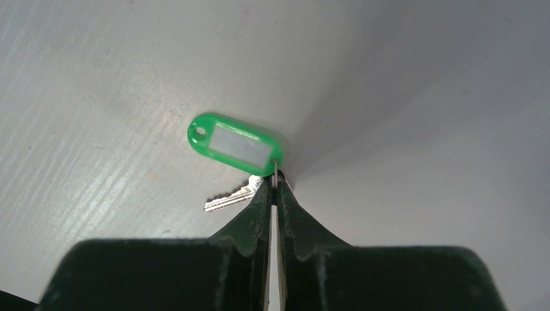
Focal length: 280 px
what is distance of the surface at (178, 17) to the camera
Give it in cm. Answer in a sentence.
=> From where the picture was taken, the surface at (178, 17) is about 11.4 centimetres away.
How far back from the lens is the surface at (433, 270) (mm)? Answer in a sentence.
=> The surface at (433, 270) has a depth from the camera of 32 millimetres.
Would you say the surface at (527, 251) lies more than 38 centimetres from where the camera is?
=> no
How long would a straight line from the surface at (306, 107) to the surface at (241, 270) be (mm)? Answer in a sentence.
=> Taking depth into account, the surface at (306, 107) and the surface at (241, 270) are 106 millimetres apart.
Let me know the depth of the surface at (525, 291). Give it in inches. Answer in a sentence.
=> From the viewpoint of this photo, the surface at (525, 291) is 8.3 inches away.
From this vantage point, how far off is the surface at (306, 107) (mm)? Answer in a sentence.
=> The surface at (306, 107) has a depth from the camera of 135 millimetres.
